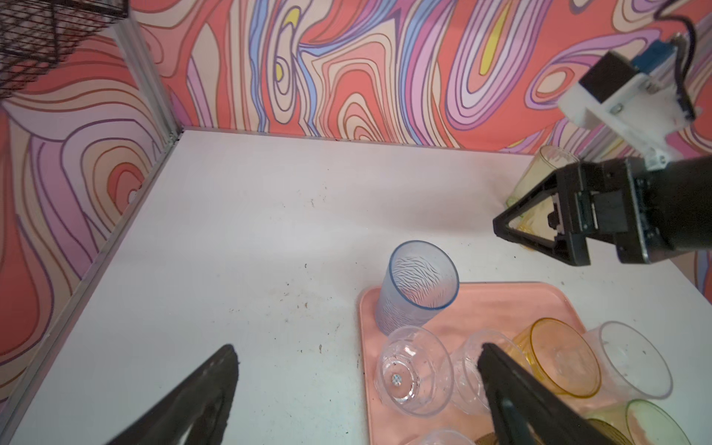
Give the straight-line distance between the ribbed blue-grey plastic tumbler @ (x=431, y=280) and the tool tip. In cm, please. The gap is 26.1 centimeters.
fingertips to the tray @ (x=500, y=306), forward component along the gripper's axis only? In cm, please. The tray @ (x=500, y=306) is 25.5 centimeters ahead.
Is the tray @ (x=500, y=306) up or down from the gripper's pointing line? For pointing at the tray @ (x=500, y=306), the required vertical shift in the tool frame is down.
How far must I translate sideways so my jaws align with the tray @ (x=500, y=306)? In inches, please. 9.7 inches to the right, more or less.
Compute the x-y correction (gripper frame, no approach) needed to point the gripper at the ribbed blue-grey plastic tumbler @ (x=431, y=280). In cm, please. You'd move 9.9 centimeters to the right and 13.3 centimeters down.
